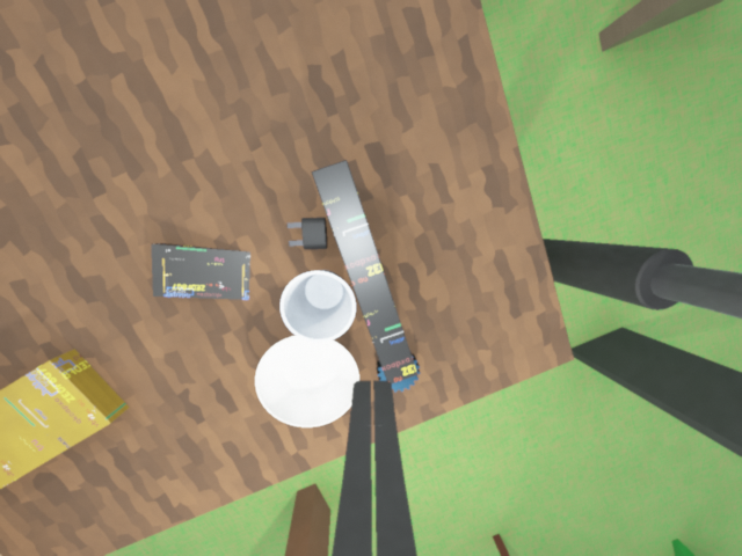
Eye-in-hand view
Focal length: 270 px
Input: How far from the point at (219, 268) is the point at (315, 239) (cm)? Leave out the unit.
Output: 13
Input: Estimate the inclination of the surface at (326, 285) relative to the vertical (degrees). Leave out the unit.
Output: 90
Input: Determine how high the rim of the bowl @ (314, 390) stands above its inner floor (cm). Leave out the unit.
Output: 3
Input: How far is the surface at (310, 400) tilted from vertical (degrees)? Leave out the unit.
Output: 57
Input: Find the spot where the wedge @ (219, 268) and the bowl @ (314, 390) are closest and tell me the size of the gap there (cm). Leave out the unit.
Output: 7
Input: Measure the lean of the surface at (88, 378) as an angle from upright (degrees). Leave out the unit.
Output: 0
